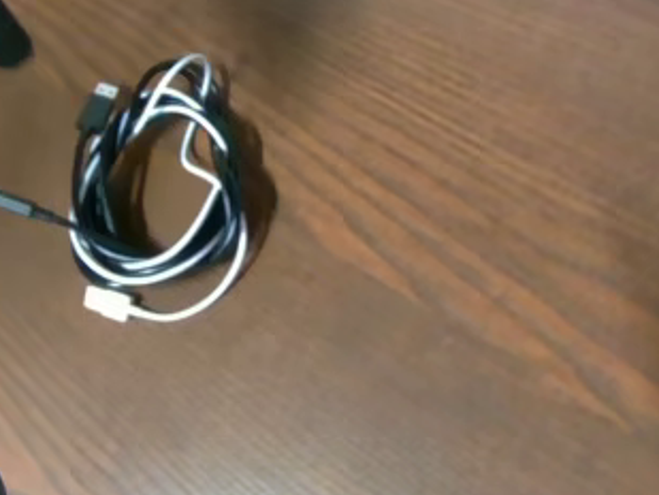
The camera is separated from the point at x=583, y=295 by 31.1 cm.
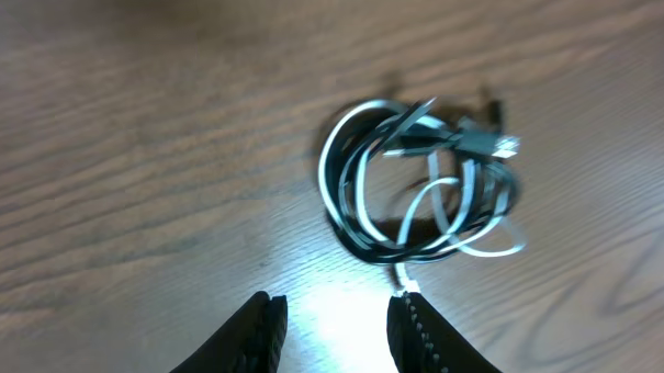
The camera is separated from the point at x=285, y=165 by 23.8 cm.
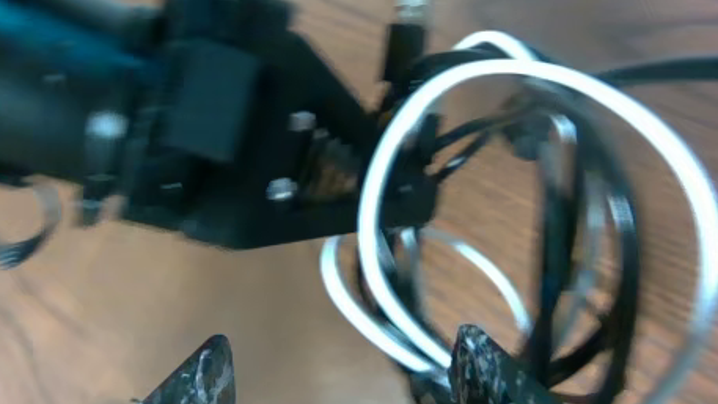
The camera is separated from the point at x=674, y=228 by 31.7 cm.
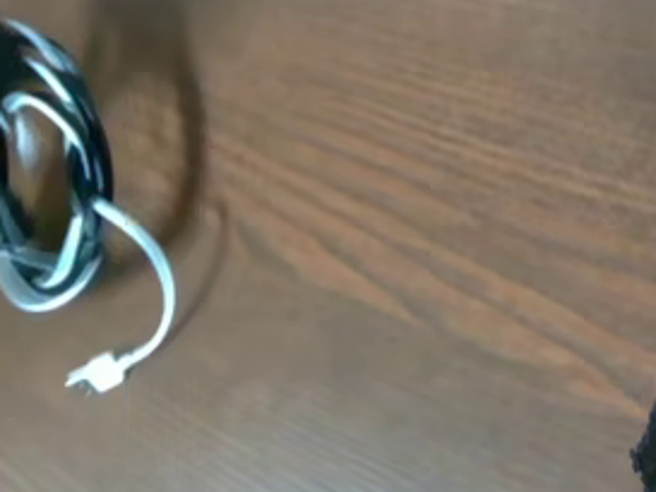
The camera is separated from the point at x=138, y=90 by 43.5 cm.
